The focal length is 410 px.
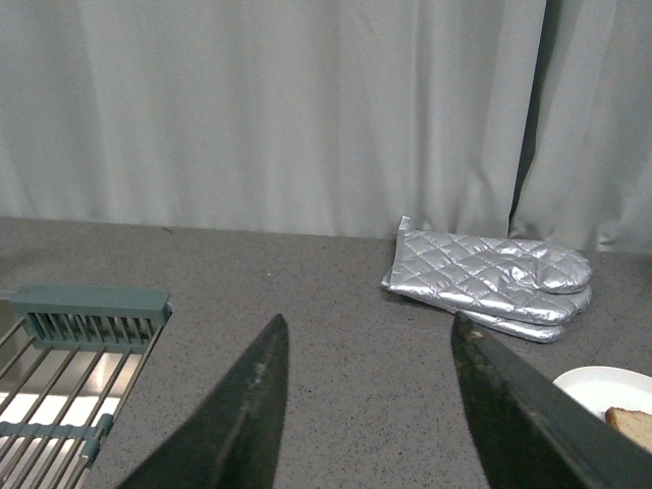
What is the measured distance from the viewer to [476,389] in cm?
8.4

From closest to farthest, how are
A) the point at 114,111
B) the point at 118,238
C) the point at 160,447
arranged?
the point at 160,447 < the point at 114,111 < the point at 118,238

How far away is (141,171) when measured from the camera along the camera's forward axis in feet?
2.059

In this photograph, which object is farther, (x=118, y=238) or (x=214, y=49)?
(x=118, y=238)

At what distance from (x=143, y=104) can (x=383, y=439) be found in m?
0.529

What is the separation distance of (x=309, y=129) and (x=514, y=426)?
1.781ft

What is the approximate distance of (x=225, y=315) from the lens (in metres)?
0.501

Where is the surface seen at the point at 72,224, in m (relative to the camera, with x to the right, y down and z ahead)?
(-0.420, -0.043, 0.670)

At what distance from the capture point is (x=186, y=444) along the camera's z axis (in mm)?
61

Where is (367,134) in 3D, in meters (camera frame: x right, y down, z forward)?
(0.058, -0.161, 0.567)

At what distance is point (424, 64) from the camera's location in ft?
1.727

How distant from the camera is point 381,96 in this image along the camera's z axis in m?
0.538

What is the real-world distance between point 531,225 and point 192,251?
0.519 metres

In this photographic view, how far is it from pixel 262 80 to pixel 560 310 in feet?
1.557

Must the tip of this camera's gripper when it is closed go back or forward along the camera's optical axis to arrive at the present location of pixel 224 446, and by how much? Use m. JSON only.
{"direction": "back", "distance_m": 0.041}

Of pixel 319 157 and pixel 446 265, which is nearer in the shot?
pixel 446 265

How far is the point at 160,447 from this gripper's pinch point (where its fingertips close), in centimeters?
5.5

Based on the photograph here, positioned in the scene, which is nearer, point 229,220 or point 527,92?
point 527,92

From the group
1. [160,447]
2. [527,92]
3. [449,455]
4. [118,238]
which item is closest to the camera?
[160,447]

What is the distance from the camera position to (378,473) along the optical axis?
343mm

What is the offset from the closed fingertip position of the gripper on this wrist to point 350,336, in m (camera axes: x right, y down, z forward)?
(0.019, 0.082, 0.374)

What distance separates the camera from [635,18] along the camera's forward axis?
0.486 meters

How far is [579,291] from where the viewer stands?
1.710 ft

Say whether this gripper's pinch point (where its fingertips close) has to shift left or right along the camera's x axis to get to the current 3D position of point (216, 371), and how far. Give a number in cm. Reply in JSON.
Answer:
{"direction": "left", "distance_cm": 12.6}

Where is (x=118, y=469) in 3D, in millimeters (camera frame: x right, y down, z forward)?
(-178, 188, 347)

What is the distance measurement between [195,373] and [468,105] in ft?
1.561

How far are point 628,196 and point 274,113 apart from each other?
0.536 m
